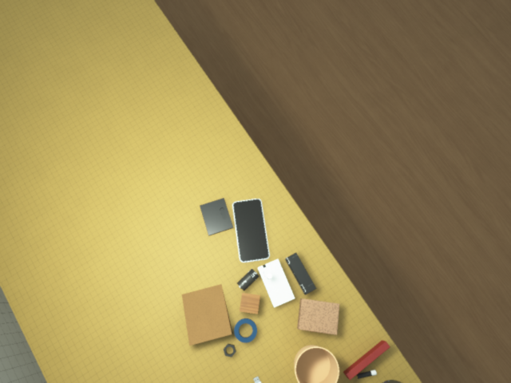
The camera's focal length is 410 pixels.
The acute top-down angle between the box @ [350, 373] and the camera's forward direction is 55 deg.
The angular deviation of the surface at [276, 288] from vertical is 90 deg.
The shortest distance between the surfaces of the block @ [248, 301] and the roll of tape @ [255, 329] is 0.5 inches.
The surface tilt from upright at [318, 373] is 90 deg.
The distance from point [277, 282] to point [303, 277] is 2.5 inches.
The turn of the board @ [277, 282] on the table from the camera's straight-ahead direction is 21 deg.
